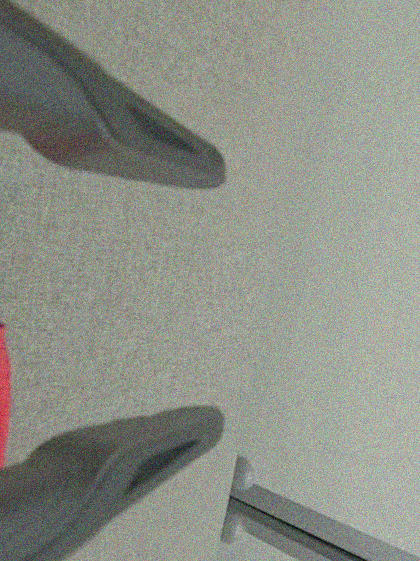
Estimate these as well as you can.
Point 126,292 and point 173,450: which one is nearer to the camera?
point 173,450
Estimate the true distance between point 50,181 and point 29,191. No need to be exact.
0.01 metres
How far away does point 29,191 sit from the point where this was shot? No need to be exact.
0.22 metres
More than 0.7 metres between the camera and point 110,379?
nope
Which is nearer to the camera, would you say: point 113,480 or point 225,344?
point 113,480
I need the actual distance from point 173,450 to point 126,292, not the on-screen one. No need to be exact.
0.19 metres
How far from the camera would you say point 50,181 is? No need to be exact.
0.23 metres
